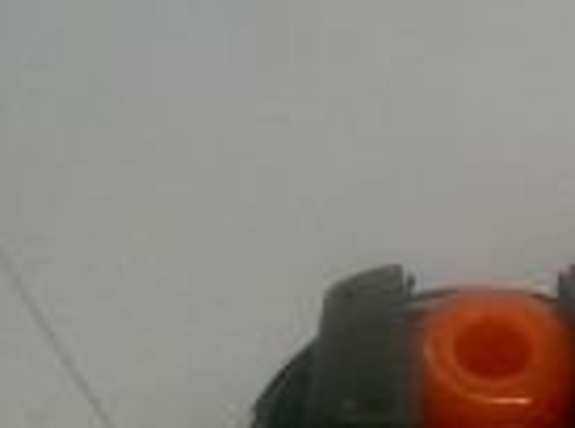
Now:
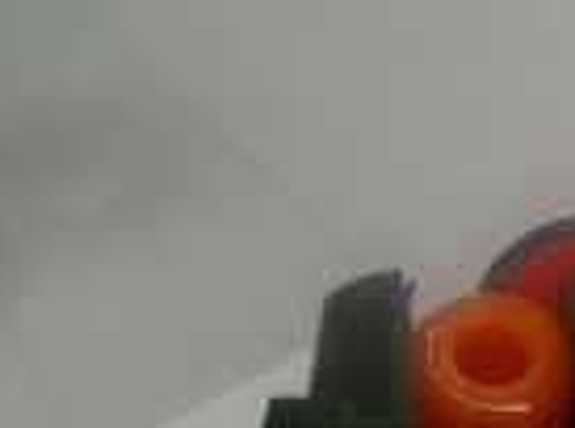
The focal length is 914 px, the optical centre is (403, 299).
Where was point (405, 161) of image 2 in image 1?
[171, 142]
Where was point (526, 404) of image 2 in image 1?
moved
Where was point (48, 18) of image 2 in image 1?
out of view
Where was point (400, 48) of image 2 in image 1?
out of view
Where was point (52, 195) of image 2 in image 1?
out of view
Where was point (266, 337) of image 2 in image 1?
out of view
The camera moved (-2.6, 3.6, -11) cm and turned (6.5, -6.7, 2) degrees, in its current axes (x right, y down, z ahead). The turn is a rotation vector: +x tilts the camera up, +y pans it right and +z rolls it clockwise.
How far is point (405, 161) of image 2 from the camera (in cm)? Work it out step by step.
In image 1: (171, 142)
Lens distortion: small
With the camera's turn undone = (171, 142) rotated by (-6.5, 6.7, -2) degrees = (281, 256)
Parallax in x = 281 - 405 = -124 px
Pixels from centre = 281 - 403 = -122 px
Depth = (focal length * move right - pixels from centre * move ahead) / parallax = (914 * (-2.6) - (-122) * (-11)) / (-124) = (-2376.4 - 1342) / (-124) = -3718.4 / (-124) = 30.0 cm
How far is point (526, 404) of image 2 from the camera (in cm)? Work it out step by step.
In image 1: it moved, so can't triangulate
Depth by eye: about 9.0 cm
